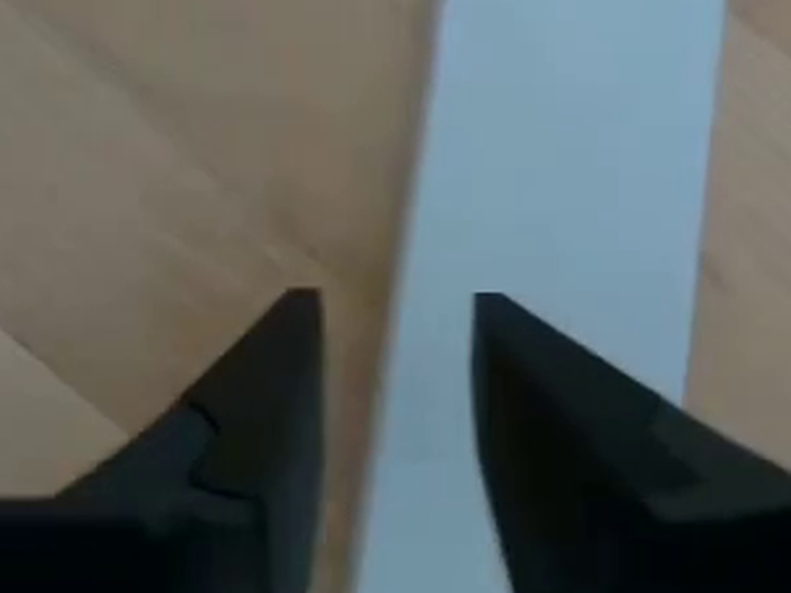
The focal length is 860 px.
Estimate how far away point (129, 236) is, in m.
0.154
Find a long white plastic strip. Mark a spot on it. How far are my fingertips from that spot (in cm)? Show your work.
Where the fingertips would meet: at (392, 325), depth ~ 10.9 cm
Long white plastic strip: at (557, 192), depth ~ 15.6 cm
Ahead = object depth - fingertip depth = 15.6 - 10.9 = 4.7 cm
Right of the fingertips ~ 3.5 cm
Down from the fingertips ~ -1.6 cm
Distance = sqrt(ahead**2 + right**2 + down**2) = sqrt(4.7**2 + 3.5**2 + (-1.6)**2) = 6.1 cm
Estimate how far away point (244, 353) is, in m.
0.084
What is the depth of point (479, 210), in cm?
15.4
